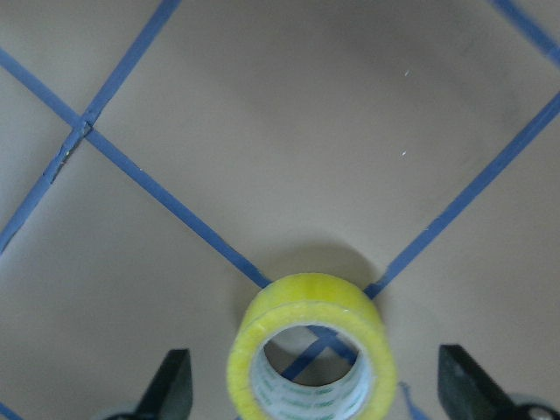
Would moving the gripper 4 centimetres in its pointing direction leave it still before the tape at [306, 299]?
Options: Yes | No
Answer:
Yes
